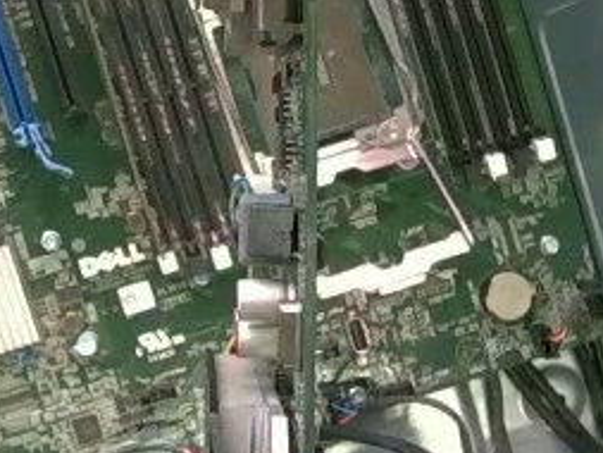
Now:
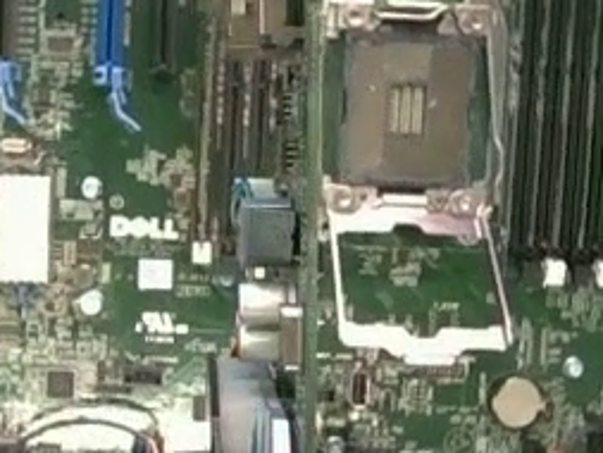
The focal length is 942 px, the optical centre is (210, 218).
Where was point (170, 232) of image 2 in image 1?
[136, 255]
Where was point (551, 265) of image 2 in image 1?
[490, 160]
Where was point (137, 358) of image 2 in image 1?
[147, 380]
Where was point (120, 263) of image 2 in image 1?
[101, 299]
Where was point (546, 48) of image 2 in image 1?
out of view
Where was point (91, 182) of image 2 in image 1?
[49, 235]
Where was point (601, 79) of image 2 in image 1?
out of view
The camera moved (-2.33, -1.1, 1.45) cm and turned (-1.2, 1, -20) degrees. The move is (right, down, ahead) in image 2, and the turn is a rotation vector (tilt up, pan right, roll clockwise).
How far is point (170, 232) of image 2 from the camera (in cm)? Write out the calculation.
Match in image 1: (136, 255)
Lens distortion: small
Without the rotation = (136, 255) rotated by (1.2, -1, 20) degrees = (115, 205)
Parallax in x = 115 - 170 = -55 px
Pixels from centre = 115 - 210 = -95 px
Depth = (focal length * move right - pixels from centre * move ahead) / parallax = (942 * (-2.33) - (-95) * 1.45) / (-55) = (-2194.86 - (-137.75)) / (-55) = -2057.11 / (-55) = 37.4 cm
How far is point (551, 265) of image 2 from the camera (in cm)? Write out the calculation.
Match in image 1: (490, 160)
Lens distortion: small
Without the rotation = (490, 160) rotated by (1.2, -1, 20) degrees = (479, 237)
Parallax in x = 479 - 551 = -72 px
Pixels from centre = 479 - 210 = 269 px
Depth = (focal length * move right - pixels from centre * move ahead) / parallax = (942 * (-2.33) - 269 * 1.45) / (-72) = (-2194.86 - 390.05) / (-72) = -2584.91 / (-72) = 35.9 cm
